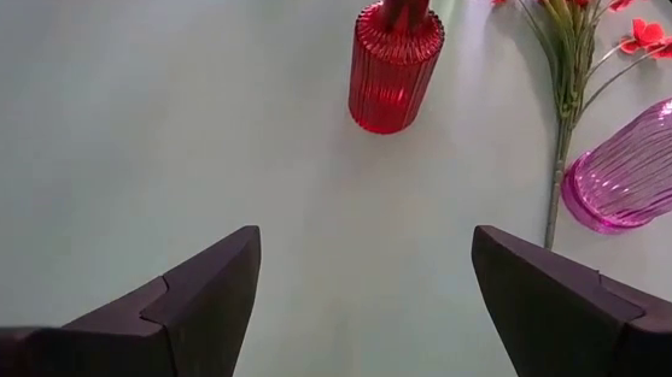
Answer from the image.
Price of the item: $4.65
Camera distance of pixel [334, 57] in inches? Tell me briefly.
Close to 13.9 inches.
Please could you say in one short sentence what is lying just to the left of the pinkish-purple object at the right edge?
A bunch of red flowers with green stems is lying just to its left.
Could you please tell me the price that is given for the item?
It is $4.65.
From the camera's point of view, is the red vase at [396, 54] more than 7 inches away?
Yes
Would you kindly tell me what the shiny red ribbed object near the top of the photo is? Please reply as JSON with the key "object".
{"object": "glass vase"}
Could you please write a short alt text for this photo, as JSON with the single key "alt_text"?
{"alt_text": "Two dark gripper fingers over a pale surface with a red ribbed glass vase, a pink ribbed glass vase and red flowers"}
